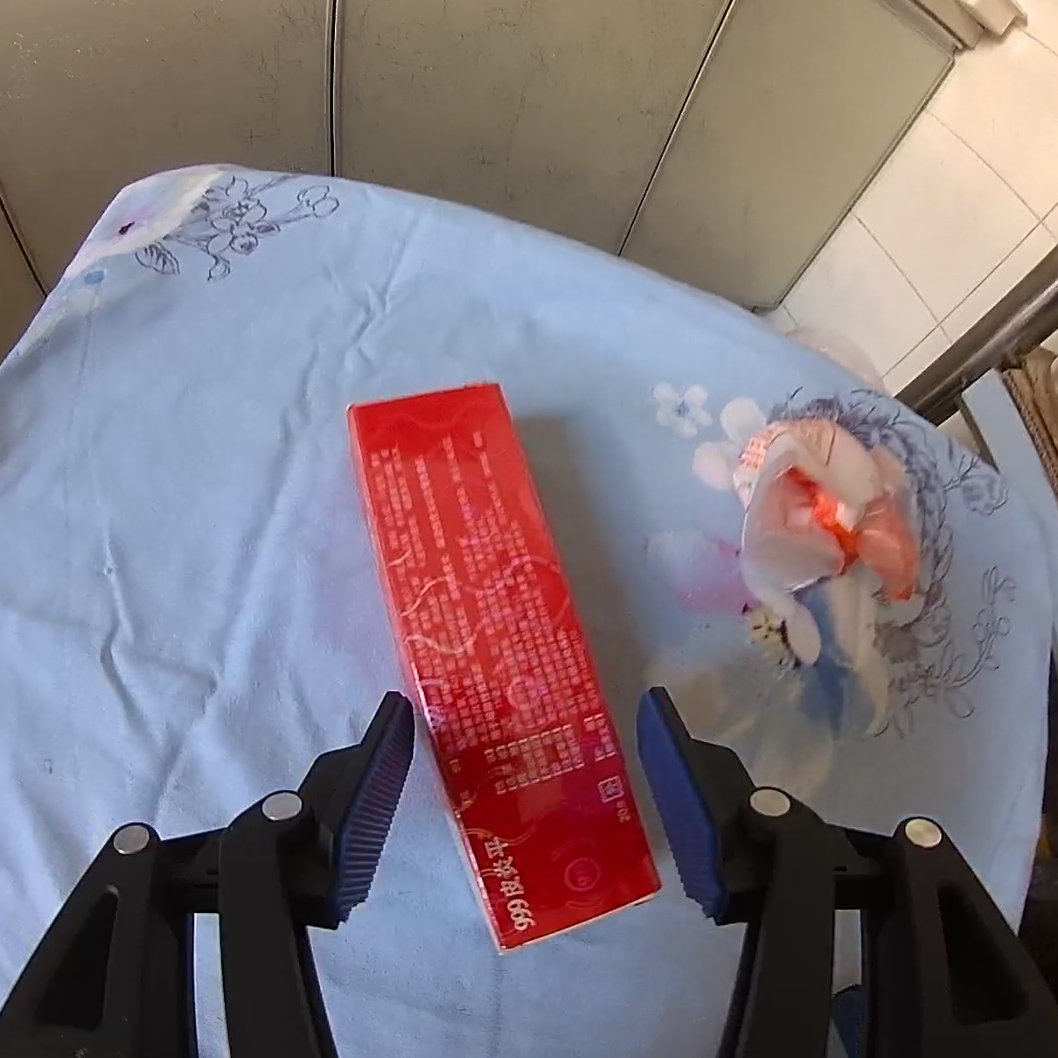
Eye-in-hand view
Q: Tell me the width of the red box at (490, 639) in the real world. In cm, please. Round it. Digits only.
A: 4
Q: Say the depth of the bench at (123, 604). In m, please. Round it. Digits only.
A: 0.12
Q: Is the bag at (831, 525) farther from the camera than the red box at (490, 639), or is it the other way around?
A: bag
